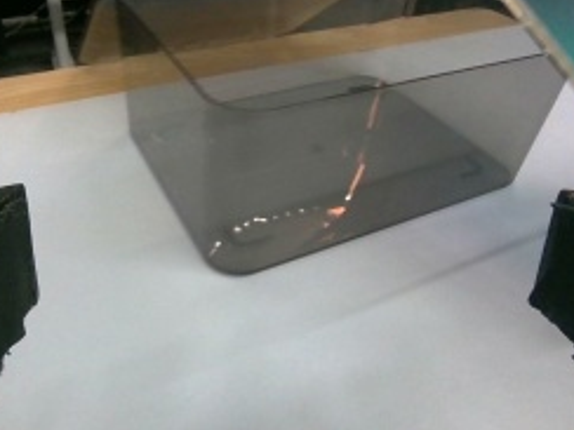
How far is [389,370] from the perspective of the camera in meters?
0.234

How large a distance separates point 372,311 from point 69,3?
1.659 m

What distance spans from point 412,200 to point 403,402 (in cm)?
11.6

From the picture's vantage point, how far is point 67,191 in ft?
0.966

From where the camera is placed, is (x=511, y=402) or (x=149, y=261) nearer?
(x=511, y=402)

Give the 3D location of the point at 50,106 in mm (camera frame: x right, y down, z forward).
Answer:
(-175, -80, 359)

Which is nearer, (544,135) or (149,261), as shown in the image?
(149,261)

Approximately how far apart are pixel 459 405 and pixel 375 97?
0.136 metres

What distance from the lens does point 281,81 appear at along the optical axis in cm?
42.0

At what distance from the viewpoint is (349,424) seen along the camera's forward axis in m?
0.213

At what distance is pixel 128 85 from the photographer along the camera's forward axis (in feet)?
1.028

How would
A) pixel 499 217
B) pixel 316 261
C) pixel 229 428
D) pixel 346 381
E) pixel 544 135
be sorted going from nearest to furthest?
pixel 229 428, pixel 346 381, pixel 316 261, pixel 499 217, pixel 544 135

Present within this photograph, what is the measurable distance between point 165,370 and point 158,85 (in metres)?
0.138

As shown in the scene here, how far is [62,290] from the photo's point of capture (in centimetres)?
24.2

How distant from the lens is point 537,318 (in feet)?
0.877

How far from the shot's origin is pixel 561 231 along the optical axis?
0.290ft

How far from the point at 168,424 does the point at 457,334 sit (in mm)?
140

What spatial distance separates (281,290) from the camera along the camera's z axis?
0.260m

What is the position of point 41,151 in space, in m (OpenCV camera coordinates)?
(-0.161, -0.042, 0.319)

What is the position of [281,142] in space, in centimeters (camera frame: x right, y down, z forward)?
(-0.3, -3.1, 21.4)

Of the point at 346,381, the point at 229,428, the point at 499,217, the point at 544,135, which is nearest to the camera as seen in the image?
the point at 229,428

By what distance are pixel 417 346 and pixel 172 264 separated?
125 mm

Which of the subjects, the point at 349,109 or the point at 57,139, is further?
the point at 57,139
